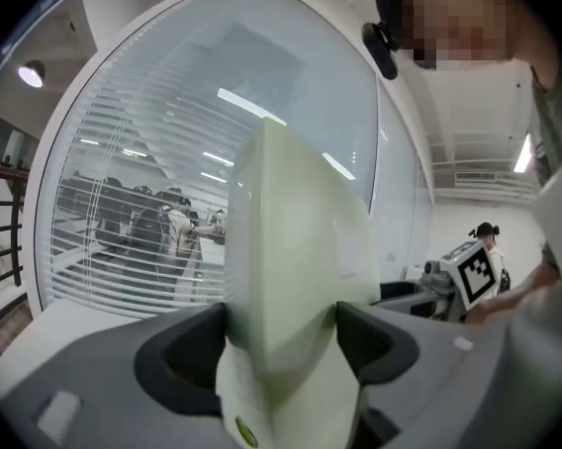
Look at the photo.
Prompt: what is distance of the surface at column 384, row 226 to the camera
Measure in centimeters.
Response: 79.1 cm

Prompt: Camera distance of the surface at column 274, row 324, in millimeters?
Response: 58 mm

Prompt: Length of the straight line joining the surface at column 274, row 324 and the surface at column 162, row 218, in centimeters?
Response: 33.5 cm

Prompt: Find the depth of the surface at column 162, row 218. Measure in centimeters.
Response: 27.1 cm

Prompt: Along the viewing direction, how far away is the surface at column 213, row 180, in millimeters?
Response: 325 mm

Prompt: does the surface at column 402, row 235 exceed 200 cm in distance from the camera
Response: No

